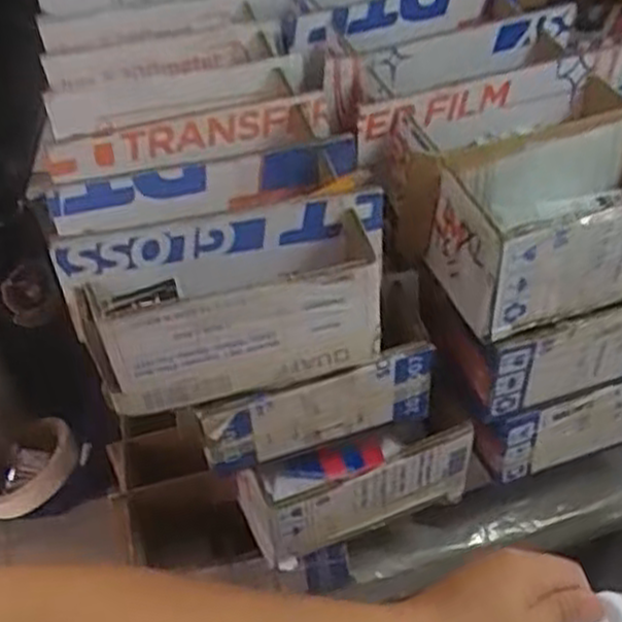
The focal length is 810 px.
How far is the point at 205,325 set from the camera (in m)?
0.417

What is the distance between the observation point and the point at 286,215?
455 millimetres

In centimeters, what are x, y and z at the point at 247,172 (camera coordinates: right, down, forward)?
(-3.8, -8.2, 50.2)

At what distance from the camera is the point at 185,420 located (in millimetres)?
660

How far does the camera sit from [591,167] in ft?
1.727

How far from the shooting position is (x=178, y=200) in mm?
502

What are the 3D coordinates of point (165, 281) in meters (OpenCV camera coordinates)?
(-0.083, -0.016, 0.473)

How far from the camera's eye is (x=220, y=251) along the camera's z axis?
18.31 inches

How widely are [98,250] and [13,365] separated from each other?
0.396 meters

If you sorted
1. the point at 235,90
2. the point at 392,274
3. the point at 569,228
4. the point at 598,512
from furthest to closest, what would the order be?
the point at 598,512, the point at 235,90, the point at 392,274, the point at 569,228

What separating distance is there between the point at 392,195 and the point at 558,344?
0.156 meters

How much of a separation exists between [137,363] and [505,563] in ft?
0.771

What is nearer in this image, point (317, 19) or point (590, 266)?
point (590, 266)

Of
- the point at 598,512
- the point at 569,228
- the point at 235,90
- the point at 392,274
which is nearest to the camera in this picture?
the point at 569,228

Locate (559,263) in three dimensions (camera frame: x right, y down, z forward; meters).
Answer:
(0.139, -0.026, 0.454)

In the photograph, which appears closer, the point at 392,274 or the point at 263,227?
the point at 263,227

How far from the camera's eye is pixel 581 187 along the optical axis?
534 mm

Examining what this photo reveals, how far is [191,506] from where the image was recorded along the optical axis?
621mm

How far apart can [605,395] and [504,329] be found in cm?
13.6

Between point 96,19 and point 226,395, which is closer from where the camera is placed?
point 226,395

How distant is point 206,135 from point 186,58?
0.129 metres

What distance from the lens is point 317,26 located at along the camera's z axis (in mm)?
642

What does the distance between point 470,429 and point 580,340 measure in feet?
0.306
